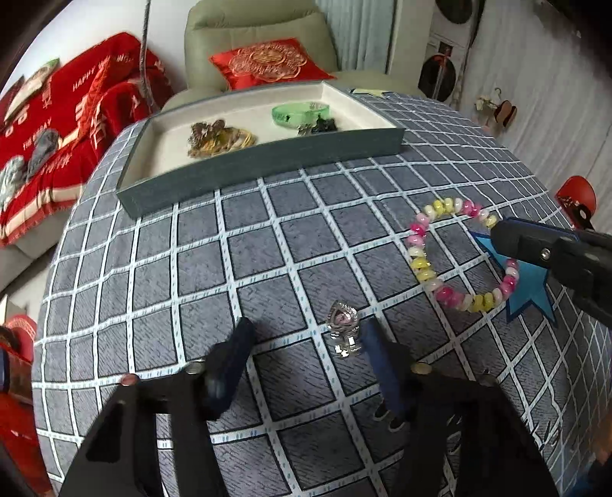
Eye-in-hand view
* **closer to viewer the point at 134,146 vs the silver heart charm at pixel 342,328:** silver heart charm at pixel 342,328
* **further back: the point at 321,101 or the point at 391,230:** point at 321,101
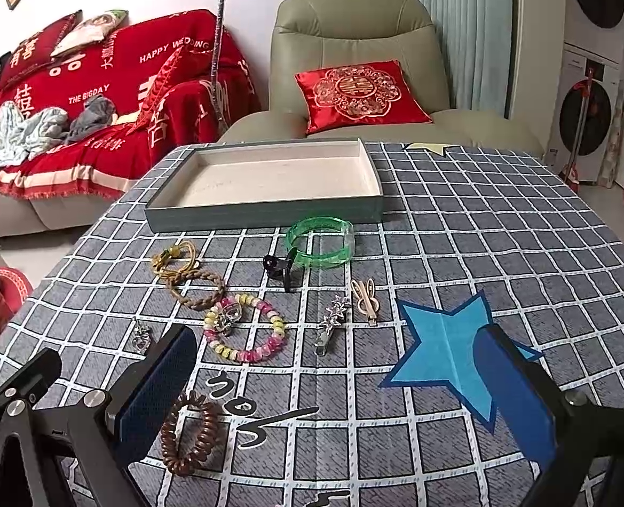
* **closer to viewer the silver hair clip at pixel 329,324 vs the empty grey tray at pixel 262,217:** silver hair clip
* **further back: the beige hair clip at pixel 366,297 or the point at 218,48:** point at 218,48
